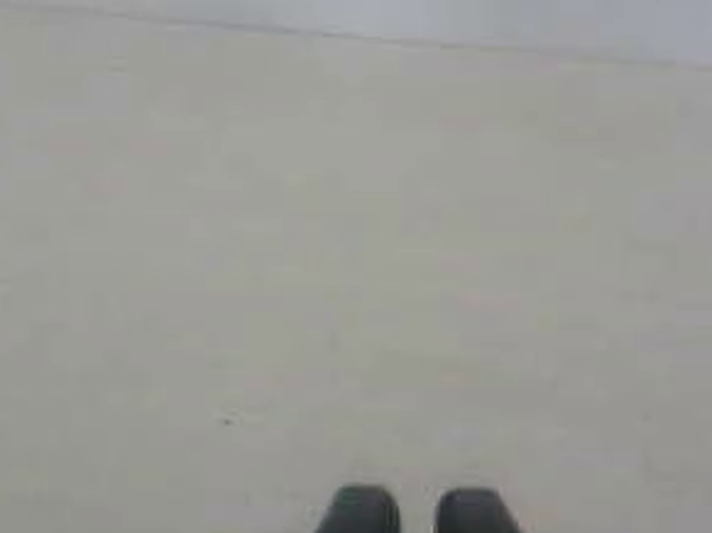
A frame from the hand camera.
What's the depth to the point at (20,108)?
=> 24.2 inches.
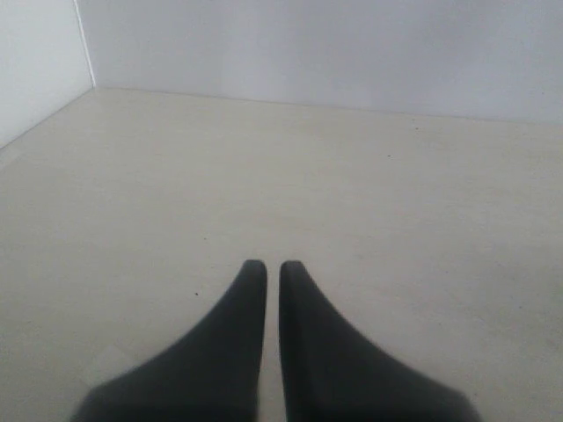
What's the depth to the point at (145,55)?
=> 26.1 inches.
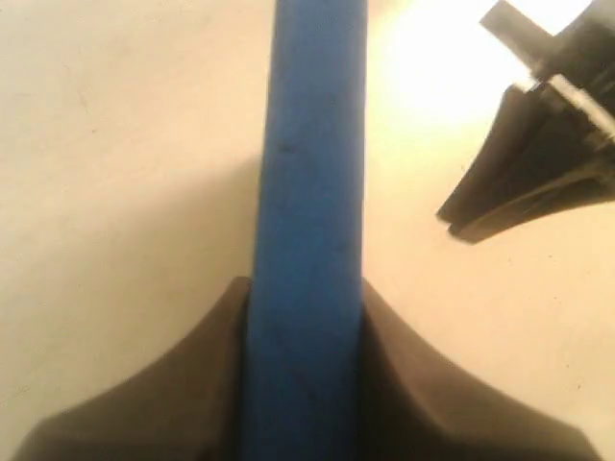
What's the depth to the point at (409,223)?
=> 11.3 inches.
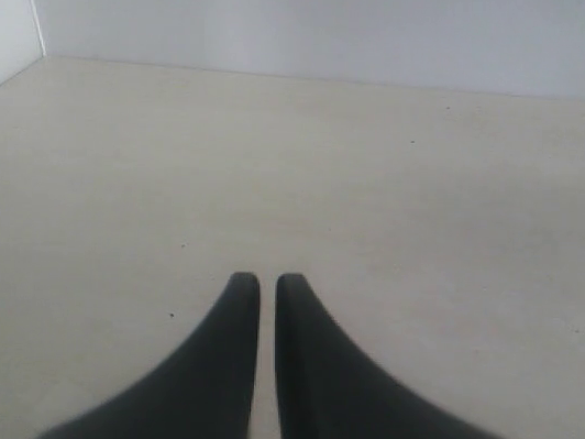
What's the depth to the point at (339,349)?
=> 3.3 inches.
